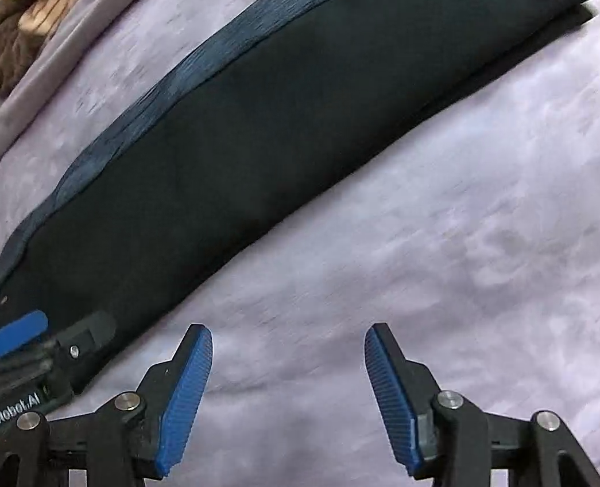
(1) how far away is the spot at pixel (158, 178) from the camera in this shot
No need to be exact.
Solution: 24 cm.
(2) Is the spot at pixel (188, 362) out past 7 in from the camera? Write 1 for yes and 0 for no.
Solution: 0
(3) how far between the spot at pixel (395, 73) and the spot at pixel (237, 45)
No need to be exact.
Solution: 11 cm.
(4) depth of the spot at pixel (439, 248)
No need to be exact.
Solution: 17 cm.
